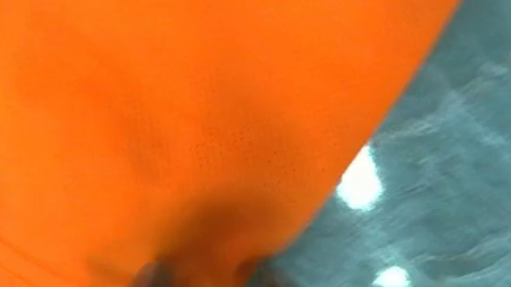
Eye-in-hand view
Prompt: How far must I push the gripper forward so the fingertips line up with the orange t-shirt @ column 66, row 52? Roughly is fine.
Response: Around 0.04 meters

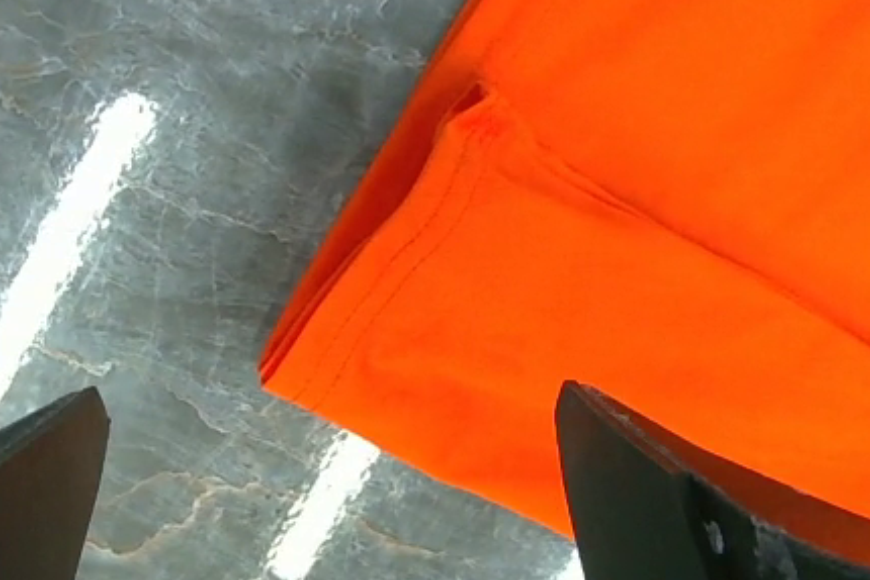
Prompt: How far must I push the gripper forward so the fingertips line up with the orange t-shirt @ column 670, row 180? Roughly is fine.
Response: Around 0.10 meters

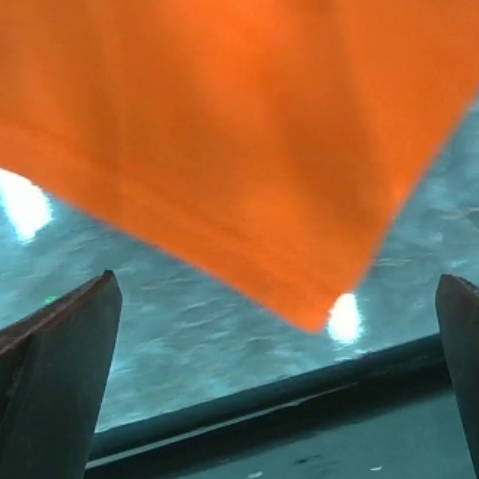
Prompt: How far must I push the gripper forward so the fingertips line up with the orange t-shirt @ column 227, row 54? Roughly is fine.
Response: Around 0.05 meters

